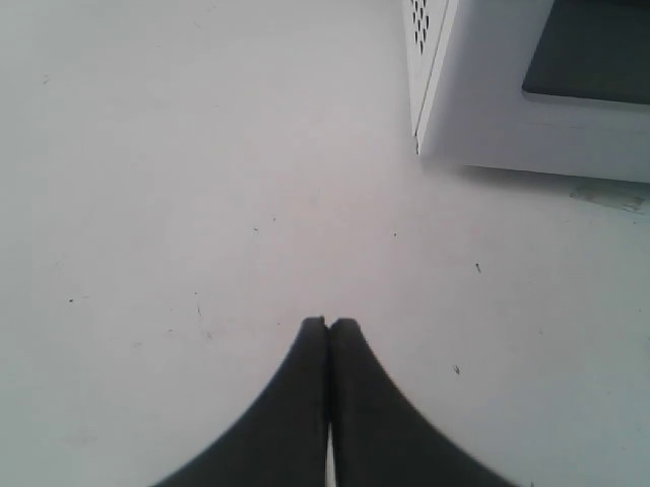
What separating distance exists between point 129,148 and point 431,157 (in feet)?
0.74

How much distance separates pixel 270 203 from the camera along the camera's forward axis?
0.35 meters

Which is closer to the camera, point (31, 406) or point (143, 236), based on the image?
point (31, 406)

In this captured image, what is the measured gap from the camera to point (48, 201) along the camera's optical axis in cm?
33.0

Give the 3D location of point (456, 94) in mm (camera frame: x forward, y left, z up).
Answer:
(324, -86, 82)

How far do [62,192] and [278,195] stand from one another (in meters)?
0.14

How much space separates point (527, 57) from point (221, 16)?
1.223 feet

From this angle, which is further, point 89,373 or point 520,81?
point 520,81

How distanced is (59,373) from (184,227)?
112 millimetres

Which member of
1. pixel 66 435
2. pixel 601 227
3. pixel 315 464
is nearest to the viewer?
pixel 315 464

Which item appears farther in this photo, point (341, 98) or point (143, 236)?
point (341, 98)

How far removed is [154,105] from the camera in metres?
0.42

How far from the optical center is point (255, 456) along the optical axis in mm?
65

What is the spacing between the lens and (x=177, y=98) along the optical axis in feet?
1.42

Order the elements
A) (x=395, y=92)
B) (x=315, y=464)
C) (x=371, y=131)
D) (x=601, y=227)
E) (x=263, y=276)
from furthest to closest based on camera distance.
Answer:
(x=395, y=92), (x=371, y=131), (x=601, y=227), (x=263, y=276), (x=315, y=464)

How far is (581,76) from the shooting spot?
1.033 feet

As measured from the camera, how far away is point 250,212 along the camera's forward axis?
338 millimetres

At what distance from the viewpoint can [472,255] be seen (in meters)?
0.33

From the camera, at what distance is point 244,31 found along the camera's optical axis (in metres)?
0.54

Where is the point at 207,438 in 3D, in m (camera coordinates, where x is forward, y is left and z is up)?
(0.227, 0.052, -0.098)

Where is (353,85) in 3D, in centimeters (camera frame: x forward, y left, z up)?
(47.2, -2.9, 12.8)

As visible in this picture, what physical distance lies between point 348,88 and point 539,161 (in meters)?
0.19

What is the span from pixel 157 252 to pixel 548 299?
0.24m
